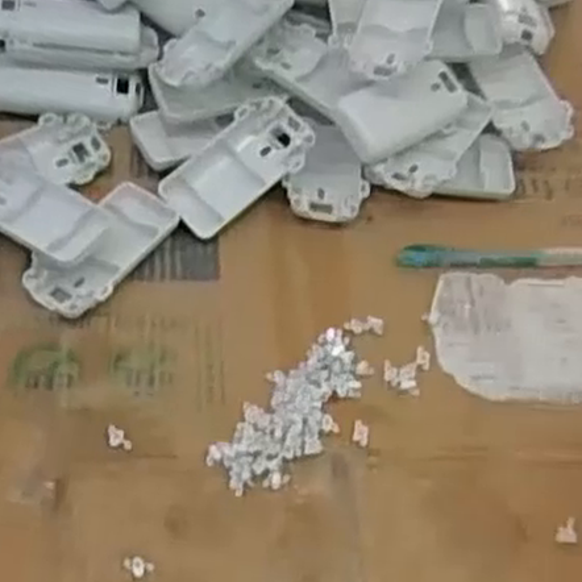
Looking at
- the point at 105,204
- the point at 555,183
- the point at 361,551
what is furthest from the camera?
the point at 555,183

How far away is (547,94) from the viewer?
643 millimetres

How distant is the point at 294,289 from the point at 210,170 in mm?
88

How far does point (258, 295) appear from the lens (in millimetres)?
563

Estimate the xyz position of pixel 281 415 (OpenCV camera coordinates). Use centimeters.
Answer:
(-0.5, 6.6, 52.1)

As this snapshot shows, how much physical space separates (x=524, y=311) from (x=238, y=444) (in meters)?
0.190

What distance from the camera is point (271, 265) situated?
576 millimetres

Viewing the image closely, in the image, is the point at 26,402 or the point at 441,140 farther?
the point at 441,140

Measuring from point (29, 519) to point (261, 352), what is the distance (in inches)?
6.02

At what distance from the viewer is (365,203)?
60.3 centimetres

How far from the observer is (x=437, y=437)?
0.528 metres

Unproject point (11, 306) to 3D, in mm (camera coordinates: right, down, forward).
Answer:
(-156, 8, 539)

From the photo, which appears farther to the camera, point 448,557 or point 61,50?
point 61,50

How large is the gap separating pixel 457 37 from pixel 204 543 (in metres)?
0.363

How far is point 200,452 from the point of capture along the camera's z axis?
19.93 inches

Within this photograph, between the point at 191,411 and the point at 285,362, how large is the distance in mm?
60

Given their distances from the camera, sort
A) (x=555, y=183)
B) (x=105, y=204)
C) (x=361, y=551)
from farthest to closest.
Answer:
(x=555, y=183) > (x=105, y=204) > (x=361, y=551)

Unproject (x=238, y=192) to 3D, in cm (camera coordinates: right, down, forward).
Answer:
(-3.1, -5.8, 57.9)

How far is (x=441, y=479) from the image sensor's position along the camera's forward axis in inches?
20.30

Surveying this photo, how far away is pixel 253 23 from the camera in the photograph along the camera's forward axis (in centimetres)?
60.2

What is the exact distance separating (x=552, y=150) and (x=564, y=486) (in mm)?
234

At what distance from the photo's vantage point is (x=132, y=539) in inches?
18.91
